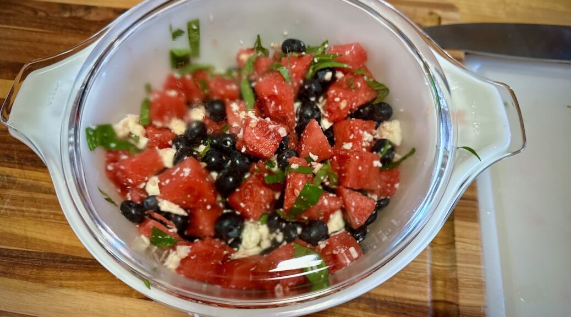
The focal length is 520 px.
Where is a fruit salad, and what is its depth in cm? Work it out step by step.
Position in the image: (257, 164)
Endpoints: (102, 191), (401, 138)
Span in pixels = √((401 − 102)² + (191 − 138)²) = 304 px
Actual span ≈ 17.7 cm
Depth = focal length × actual span ÷ span in pixels = 520 × 17.7 ÷ 304 = 30.3 cm
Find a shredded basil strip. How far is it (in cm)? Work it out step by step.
Position in the image: (106, 138)
Endpoints: (85, 132), (138, 149)
Span in pixels = √((138 − 85)² + (149 − 132)²) = 56 px
Actual span ≈ 3.3 cm
Depth = focal length × actual span ÷ span in pixels = 520 × 3.3 ÷ 56 = 30.6 cm
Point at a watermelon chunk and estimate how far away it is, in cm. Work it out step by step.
Position in the image: (187, 185)
Endpoints: (159, 176), (215, 192)
Span in pixels = √((215 − 159)² + (192 − 176)²) = 58 px
Actual span ≈ 3.3 cm
Depth = focal length × actual span ÷ span in pixels = 520 × 3.3 ÷ 58 = 29.6 cm
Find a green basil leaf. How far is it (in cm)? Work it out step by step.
Position in the image: (314, 271)
Endpoints: (297, 243), (325, 288)
Span in pixels = √((325 − 297)² + (288 − 243)²) = 53 px
Actual span ≈ 2.9 cm
Depth = focal length × actual span ÷ span in pixels = 520 × 2.9 ÷ 53 = 28.5 cm
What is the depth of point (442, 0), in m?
0.379
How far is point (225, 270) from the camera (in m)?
0.286
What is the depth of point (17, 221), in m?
0.326
